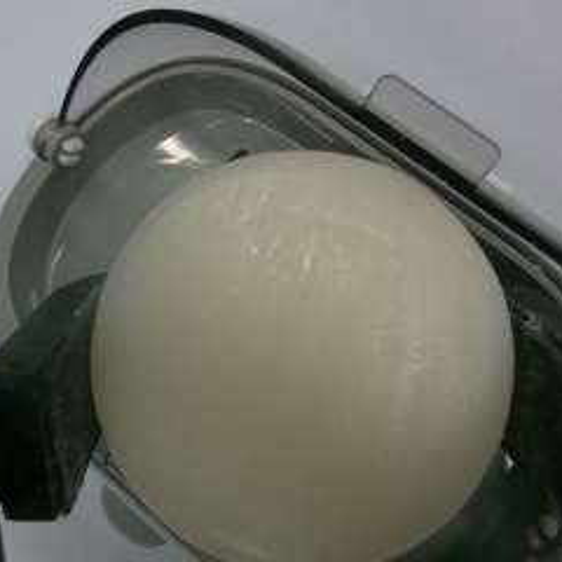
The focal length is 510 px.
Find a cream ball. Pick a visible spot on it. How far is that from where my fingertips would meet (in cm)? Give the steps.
Where the fingertips would meet: at (287, 310), depth ≈ 11.2 cm
Cream ball: at (296, 361), depth ≈ 7.1 cm
Ahead = object depth - fingertip depth = 7.1 - 11.2 = -4.1 cm
Right of the fingertips ≈ -0.2 cm
Down from the fingertips ≈ 0.5 cm
Straight-line distance = √(ahead² + right² + down²) = √((-4.1)² + (-0.2)² + 0.5²) = 4.1 cm
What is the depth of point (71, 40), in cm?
16.4
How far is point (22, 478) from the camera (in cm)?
6.9
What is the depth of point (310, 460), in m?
0.07
